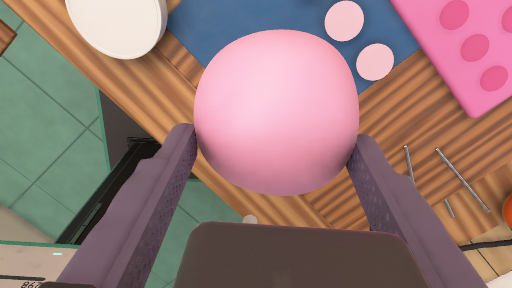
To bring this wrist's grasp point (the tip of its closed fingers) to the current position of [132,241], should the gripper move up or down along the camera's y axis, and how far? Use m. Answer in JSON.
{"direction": "down", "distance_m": 0.025}

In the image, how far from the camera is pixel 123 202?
0.10 m

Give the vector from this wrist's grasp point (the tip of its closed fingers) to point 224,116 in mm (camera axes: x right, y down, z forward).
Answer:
(-21, -11, -28)

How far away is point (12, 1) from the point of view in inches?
22.38

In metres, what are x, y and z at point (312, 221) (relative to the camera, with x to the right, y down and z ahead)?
(0.121, 0.166, 0.744)

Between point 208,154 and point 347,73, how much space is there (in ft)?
0.23

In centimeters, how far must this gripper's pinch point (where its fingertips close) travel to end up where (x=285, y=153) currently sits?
3.0

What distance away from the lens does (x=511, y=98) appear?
606 mm

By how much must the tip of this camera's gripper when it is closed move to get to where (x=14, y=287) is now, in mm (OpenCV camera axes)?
(-305, 176, 260)

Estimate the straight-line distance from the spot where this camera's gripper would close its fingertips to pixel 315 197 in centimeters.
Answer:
56.2

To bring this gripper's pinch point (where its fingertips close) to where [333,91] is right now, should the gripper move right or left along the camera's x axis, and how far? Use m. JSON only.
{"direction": "right", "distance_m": 0.023}

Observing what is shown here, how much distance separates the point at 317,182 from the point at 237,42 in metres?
0.07

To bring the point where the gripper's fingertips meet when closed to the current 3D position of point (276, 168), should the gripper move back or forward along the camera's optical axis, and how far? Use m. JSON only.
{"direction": "back", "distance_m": 0.026}

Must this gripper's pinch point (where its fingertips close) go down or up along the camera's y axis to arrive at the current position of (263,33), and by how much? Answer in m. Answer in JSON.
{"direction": "up", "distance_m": 0.047}

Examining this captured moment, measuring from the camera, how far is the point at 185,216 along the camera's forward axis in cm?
166.9

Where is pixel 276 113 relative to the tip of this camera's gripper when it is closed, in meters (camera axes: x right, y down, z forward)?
(0.000, -0.012, -0.034)

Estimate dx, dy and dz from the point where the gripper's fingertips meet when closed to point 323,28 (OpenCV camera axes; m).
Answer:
(0.101, -0.186, 0.392)

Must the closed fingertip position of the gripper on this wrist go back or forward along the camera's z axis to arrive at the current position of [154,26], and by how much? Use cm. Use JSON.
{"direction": "forward", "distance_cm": 36.2}

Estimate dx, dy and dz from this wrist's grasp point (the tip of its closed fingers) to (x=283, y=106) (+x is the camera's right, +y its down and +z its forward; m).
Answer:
(0.003, -0.015, -0.034)

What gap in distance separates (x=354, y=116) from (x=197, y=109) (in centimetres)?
6.8
